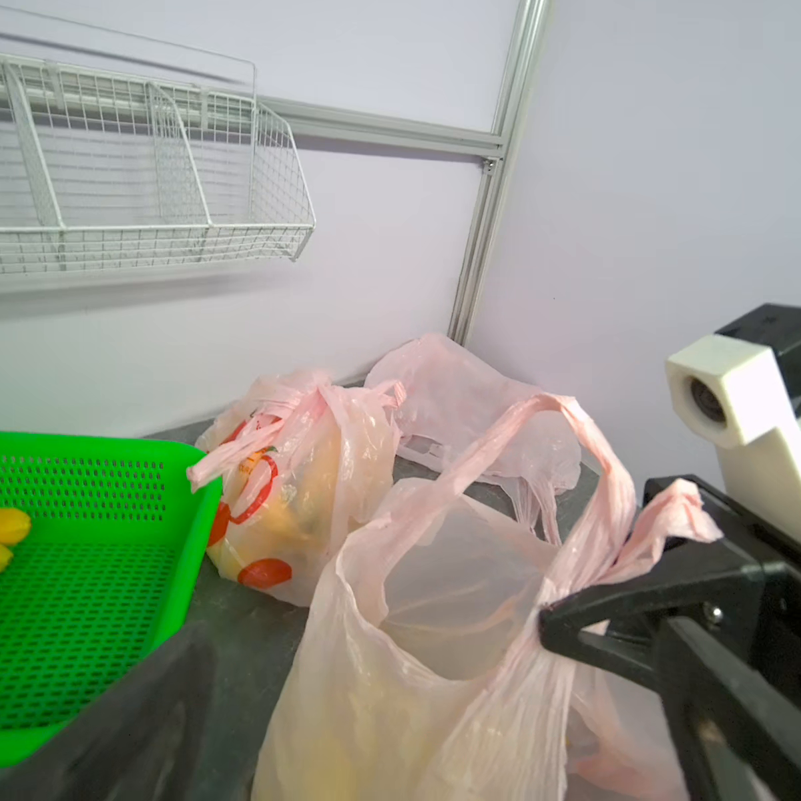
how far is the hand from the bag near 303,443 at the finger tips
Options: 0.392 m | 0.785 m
0.392 m
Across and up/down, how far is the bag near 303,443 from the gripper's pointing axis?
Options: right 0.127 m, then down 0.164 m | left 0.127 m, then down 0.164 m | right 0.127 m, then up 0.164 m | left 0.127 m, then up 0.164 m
left 0.127 m, then down 0.164 m
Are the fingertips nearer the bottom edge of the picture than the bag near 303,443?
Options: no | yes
yes
